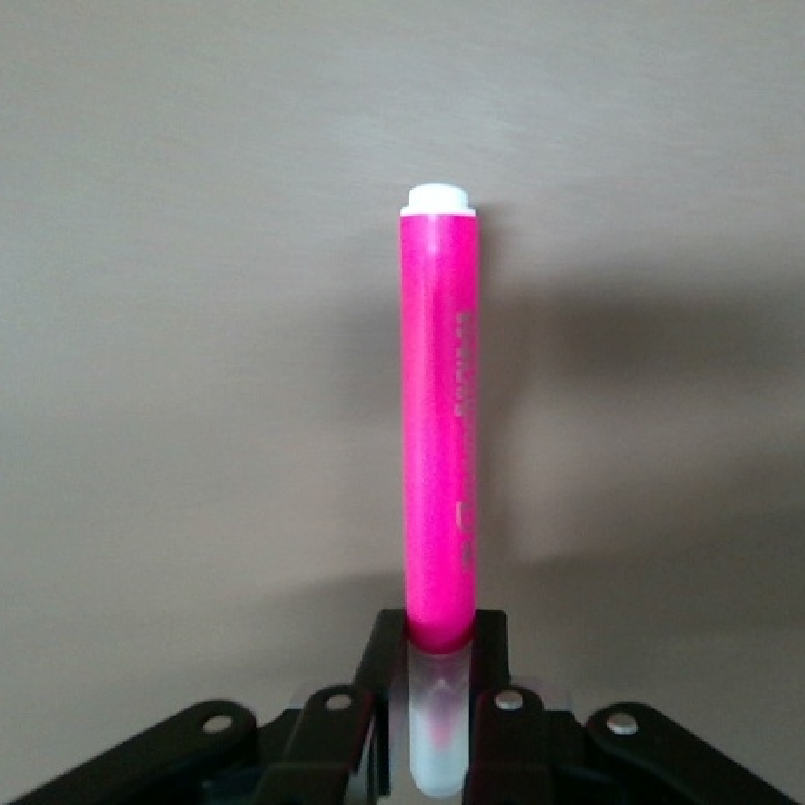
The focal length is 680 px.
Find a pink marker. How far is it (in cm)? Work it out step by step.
Position in the image: (439, 263)
Edge pixels: (439, 185), (439, 652)
Size in pixels = 652 - 185 = 467 px
Real size ≈ 9.8 cm
Depth = focal length * real size / size in pixels = 680 * 9.8 / 467 = 14.3 cm
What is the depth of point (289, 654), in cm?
19.1
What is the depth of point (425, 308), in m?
0.134
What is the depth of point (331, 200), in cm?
16.1
